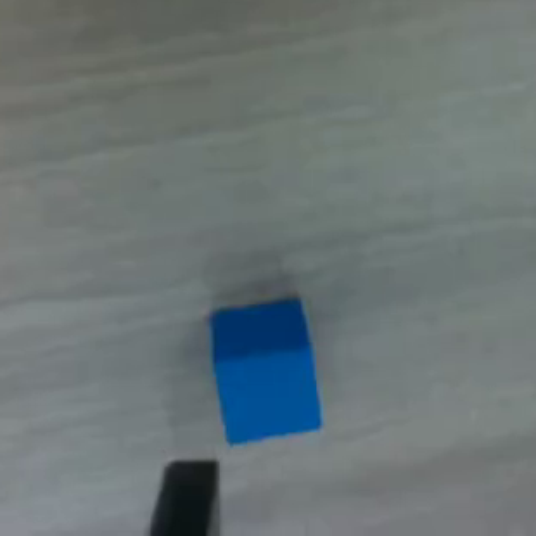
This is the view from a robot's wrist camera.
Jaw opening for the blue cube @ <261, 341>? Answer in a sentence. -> From the image, the width of the blue cube @ <261, 341> is estimated at 2.5 centimeters.
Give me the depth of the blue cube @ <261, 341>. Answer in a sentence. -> The estimated depth of the blue cube @ <261, 341> from the camera is 27.3 centimeters.
